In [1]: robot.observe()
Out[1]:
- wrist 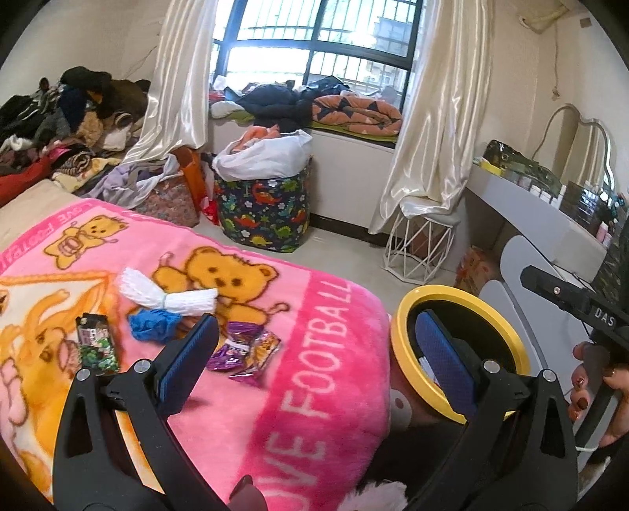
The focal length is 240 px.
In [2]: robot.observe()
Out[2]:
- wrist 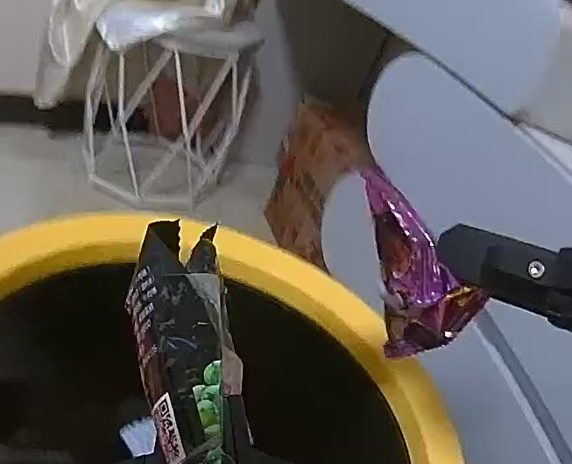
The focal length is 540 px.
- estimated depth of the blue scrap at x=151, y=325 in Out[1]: 8.2 in.
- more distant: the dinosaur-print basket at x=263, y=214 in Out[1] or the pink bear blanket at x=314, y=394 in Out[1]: The dinosaur-print basket.
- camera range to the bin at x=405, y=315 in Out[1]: 12.7 in.
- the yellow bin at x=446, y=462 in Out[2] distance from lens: 9.6 in.
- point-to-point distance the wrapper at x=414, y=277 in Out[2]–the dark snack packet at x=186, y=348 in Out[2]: 3.9 in.
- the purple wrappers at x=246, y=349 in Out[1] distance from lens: 9.6 in.
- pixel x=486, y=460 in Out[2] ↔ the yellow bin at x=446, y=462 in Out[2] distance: 12.9 in.
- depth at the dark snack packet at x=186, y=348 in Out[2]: 3.9 in.
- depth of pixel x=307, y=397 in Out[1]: 8.8 in.
